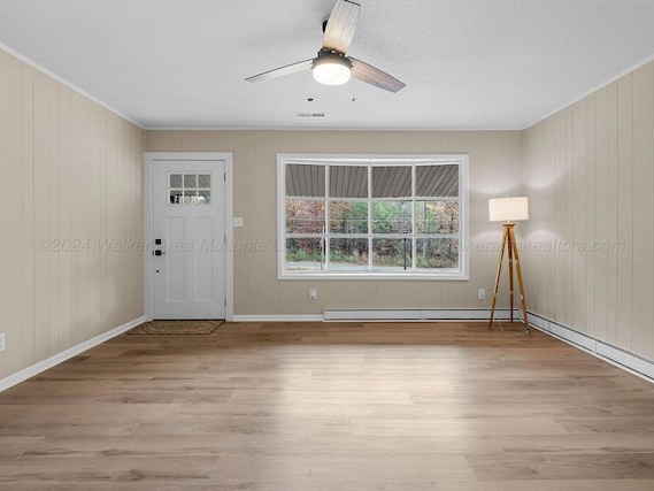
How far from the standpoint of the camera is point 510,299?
4.73 metres

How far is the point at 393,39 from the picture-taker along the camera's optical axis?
2.76m

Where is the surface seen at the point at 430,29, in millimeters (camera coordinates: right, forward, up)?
(693, 2620, 1445)

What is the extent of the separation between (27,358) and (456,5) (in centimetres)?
395

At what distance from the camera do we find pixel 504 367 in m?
3.29

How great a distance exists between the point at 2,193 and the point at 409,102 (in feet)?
11.8

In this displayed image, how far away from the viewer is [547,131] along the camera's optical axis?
449 centimetres

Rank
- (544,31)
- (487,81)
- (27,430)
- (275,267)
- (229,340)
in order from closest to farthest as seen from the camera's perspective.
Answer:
(27,430) → (544,31) → (487,81) → (229,340) → (275,267)

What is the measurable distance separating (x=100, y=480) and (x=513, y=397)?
2466 millimetres

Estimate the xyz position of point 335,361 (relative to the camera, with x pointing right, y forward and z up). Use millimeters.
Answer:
(72, 3443, -1020)

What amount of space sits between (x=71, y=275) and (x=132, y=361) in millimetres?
998

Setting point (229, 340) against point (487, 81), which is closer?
point (487, 81)

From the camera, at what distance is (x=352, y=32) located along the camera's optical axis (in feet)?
7.64

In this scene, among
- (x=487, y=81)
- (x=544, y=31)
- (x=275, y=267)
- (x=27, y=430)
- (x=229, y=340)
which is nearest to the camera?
(x=27, y=430)

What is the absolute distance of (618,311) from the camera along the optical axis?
11.1 feet

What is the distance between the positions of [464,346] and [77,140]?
4.24m

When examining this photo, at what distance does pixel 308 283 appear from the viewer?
5.09 meters

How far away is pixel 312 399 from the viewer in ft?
8.69

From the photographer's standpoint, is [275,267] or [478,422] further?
[275,267]

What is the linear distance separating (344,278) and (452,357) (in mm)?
1874

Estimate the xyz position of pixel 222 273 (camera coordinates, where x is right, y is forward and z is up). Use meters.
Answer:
(-1.35, 5.07, -0.36)

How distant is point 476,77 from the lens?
3410mm

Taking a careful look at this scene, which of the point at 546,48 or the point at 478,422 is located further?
the point at 546,48
